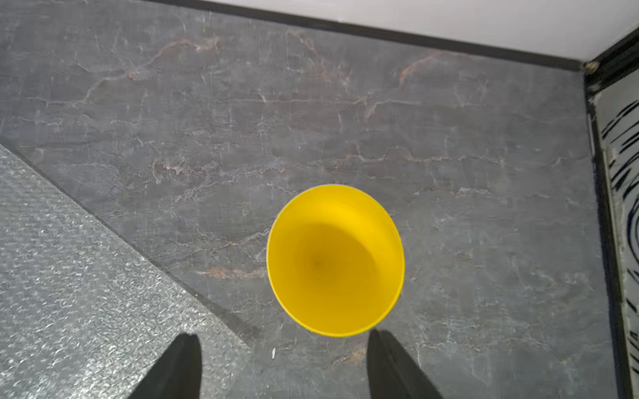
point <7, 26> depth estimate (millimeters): 385
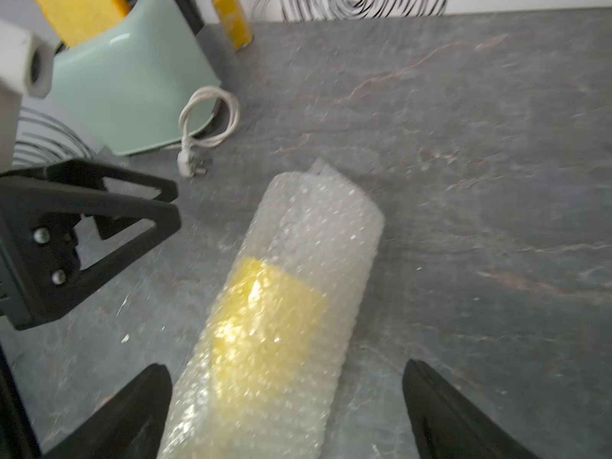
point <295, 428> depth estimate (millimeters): 183
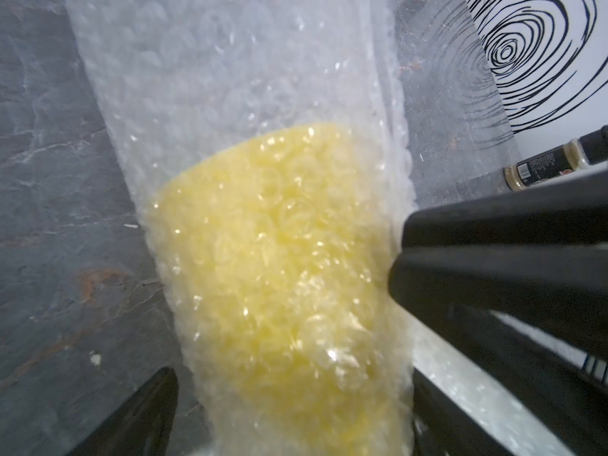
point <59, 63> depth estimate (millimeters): 100
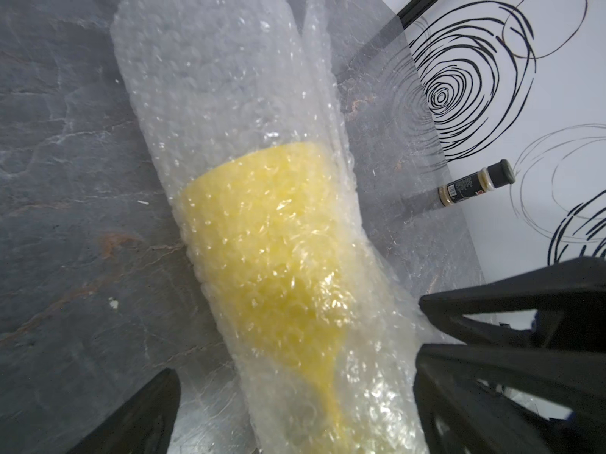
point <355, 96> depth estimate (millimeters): 325
